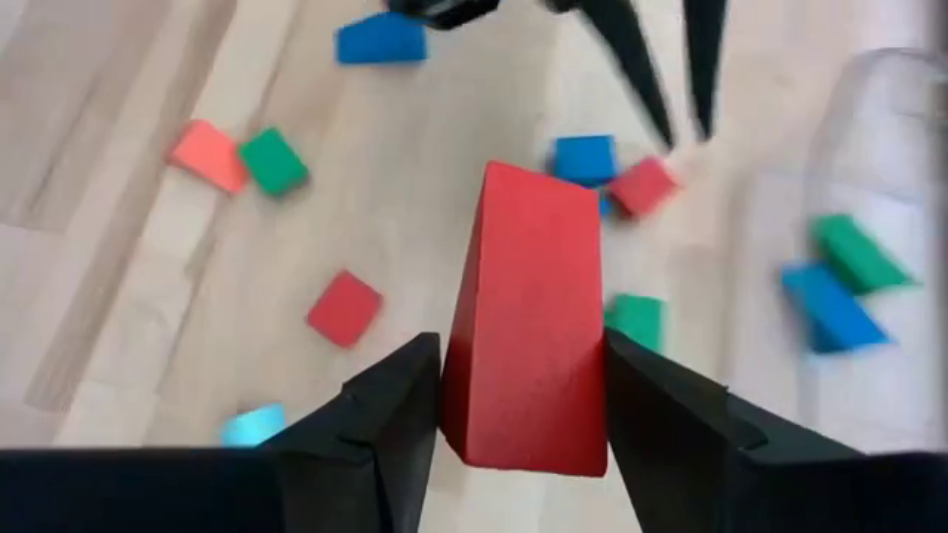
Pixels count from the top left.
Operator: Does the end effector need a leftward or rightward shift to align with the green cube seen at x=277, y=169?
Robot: left
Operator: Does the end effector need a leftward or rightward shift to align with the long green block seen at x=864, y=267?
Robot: right
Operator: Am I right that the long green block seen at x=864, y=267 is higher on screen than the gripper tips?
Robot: Yes.
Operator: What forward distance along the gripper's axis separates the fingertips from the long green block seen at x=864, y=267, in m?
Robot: 0.189 m in the pointing direction.
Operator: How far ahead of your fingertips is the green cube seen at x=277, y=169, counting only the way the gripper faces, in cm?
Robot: Approx. 20.7 cm.
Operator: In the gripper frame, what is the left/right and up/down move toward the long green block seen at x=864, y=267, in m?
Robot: It's 0.234 m to the right and 0.050 m down in the gripper's frame.
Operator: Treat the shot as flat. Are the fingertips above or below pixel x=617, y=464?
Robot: The fingertips appear above pixel x=617, y=464 in the shot.
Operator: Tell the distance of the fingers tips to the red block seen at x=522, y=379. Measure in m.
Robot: My estimate: 0.016 m.
